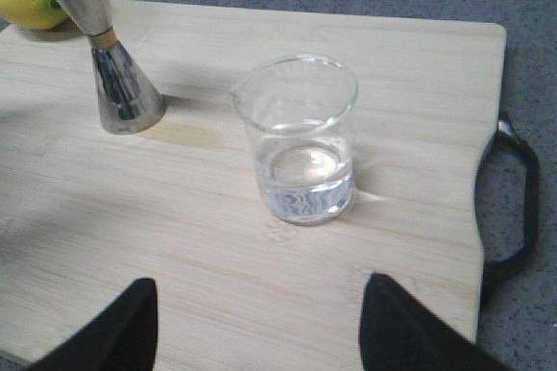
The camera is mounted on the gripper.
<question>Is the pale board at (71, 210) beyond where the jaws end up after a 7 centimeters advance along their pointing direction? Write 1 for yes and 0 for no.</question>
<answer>1</answer>
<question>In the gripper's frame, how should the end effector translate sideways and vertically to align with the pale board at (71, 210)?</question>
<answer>9.7 centimeters to the left and 2.7 centimeters down</answer>
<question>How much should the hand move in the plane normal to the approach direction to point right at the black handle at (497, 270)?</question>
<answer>9.4 centimeters to the right and 3.0 centimeters down</answer>
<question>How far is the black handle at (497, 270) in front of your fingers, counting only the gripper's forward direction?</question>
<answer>6.7 centimeters</answer>
